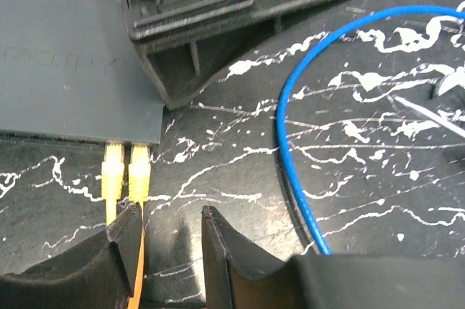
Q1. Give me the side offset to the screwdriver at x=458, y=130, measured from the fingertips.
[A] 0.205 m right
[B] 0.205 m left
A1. [A] 0.205 m right

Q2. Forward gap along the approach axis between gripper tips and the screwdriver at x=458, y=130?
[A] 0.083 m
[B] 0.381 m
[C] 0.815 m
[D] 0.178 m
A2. [A] 0.083 m

